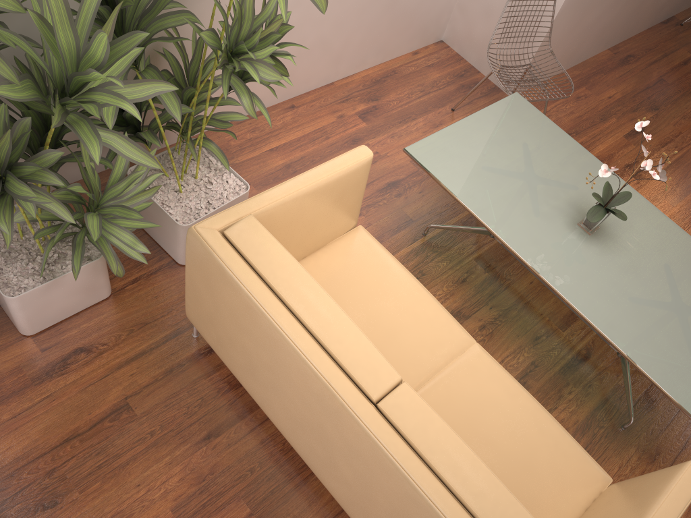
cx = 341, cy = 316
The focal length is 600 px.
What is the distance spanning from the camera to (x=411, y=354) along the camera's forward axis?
8.02 ft

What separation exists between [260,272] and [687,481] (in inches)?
62.1

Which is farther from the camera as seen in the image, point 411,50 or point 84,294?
point 411,50

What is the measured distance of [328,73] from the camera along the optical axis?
3822mm

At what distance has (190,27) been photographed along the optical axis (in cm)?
282

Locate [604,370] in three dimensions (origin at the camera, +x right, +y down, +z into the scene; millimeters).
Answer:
(1393, 285, 3153)

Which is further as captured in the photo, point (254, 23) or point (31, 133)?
point (31, 133)

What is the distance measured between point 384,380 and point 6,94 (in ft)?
4.22

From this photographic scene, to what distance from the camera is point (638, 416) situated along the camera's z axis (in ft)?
9.99

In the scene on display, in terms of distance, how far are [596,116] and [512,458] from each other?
125 inches

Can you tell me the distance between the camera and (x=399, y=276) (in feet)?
8.63

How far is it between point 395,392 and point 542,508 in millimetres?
830

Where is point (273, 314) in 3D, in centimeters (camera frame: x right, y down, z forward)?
(-22, -1, 195)

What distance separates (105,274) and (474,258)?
195 centimetres

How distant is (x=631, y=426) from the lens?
300 centimetres

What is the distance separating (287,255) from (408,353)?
71 centimetres

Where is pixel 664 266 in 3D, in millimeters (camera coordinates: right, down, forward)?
(1543, -239, 2843)

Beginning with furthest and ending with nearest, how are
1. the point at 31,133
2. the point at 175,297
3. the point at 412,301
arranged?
the point at 175,297
the point at 412,301
the point at 31,133

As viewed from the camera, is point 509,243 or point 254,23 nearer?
point 254,23

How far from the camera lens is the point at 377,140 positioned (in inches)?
146

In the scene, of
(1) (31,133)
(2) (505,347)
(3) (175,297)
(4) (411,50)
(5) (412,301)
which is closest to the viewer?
(1) (31,133)

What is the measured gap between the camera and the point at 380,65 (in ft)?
13.6

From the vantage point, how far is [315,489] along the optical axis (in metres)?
2.49
